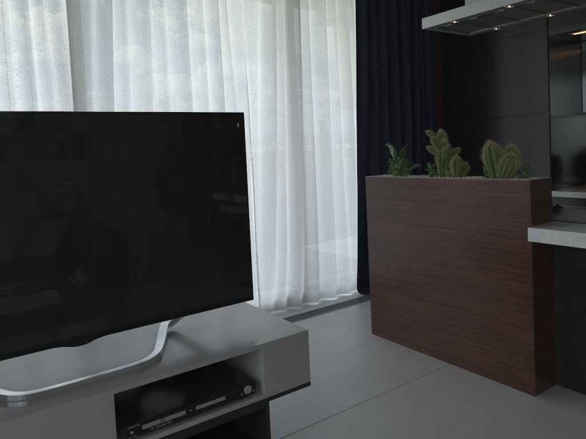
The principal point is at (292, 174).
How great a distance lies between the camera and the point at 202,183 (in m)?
1.77

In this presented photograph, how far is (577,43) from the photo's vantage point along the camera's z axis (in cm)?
385

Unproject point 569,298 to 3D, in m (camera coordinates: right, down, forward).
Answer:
(1.24, 0.55, 2.27)

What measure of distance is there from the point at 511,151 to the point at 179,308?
1.64 m

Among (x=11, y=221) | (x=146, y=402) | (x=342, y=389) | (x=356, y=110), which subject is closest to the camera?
(x=11, y=221)

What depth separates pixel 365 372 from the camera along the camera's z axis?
256 cm

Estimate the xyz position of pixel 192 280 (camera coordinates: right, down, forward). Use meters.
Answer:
(-0.35, 0.37, 1.76)

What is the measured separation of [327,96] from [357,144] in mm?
452

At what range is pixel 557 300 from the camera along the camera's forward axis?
231cm

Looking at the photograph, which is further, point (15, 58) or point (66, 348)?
point (15, 58)

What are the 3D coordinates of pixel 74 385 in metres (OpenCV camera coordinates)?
(-0.61, 0.59, 1.42)

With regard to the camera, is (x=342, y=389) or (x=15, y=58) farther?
(x=15, y=58)

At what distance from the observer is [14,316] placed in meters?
1.44

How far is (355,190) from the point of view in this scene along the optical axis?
3.92 metres

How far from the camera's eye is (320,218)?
150 inches

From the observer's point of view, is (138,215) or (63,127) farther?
(138,215)

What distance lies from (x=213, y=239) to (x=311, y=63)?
226cm

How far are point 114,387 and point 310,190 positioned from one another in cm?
243

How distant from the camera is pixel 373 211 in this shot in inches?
118

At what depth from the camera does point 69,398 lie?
53.6 inches

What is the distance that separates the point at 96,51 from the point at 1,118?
5.15 feet

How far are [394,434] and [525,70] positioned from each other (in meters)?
2.85

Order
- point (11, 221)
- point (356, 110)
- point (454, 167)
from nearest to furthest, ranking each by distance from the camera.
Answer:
point (11, 221), point (454, 167), point (356, 110)
